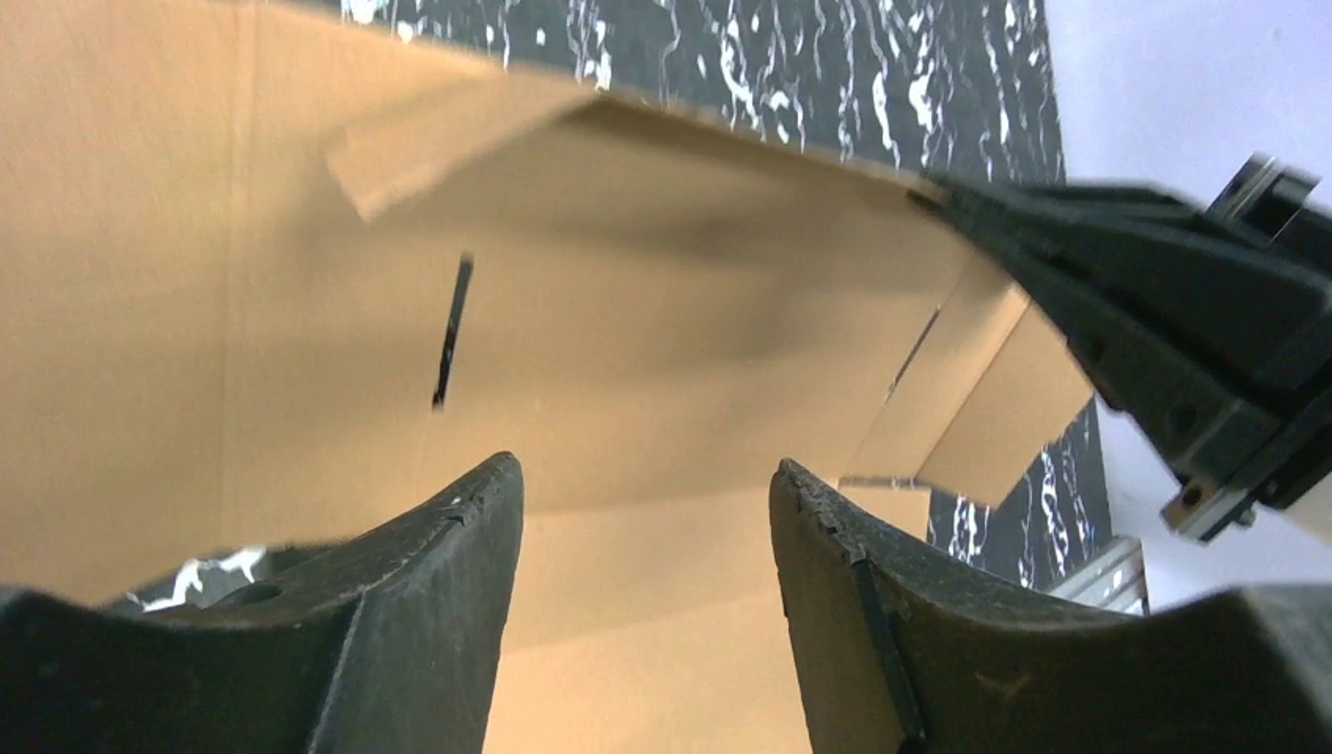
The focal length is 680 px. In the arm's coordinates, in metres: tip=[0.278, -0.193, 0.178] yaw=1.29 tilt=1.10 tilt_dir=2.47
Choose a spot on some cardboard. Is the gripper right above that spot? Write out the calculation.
Cardboard: pixel (266, 164)
Where the gripper would land: (429, 455)
Offset right in the image ≈ -0.068 m
Offset up in the image ≈ 0.077 m
Image right, in the arm's axes = (cos(yaw), sin(yaw)) = (cos(1.29), sin(1.29)) = (0.277, 0.961)
Image up, in the arm's axes = (-sin(yaw), cos(yaw)) = (-0.961, 0.277)
Move = offset right · image right + offset up · image up = -0.068 · (0.277, 0.961) + 0.077 · (-0.961, 0.277) = (-0.093, -0.044) m
Goal = tip + move = (0.278, -0.193) + (-0.093, -0.044) = (0.185, -0.237) m
Length of the move = √((-0.093)² + (-0.044)²) = 0.103 m
Lined up (within 0.02 m)? 0.103 ≥ 0.02, so no
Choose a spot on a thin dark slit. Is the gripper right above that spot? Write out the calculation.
Thin dark slit: pixel (464, 263)
Where the gripper would land: (429, 455)
Offset right in the image ≈ -0.008 m (measured parallel to the ground, though from here the point appears right of the landing spot)
Offset up in the image ≈ 0.063 m
Image right, in the arm's axes = (cos(yaw), sin(yaw)) = (cos(1.29), sin(1.29)) = (0.277, 0.961)
Image up, in the arm's axes = (-sin(yaw), cos(yaw)) = (-0.961, 0.277)
Move = offset right · image right + offset up · image up = -0.008 · (0.277, 0.961) + 0.063 · (-0.961, 0.277) = (-0.063, 0.010) m
Goal = tip + move = (0.278, -0.193) + (-0.063, 0.010) = (0.215, -0.183) m
Length of the move = √((-0.063)² + 0.010²) = 0.064 m
Lined up (within 0.02 m)? 0.064 ≥ 0.02, so no
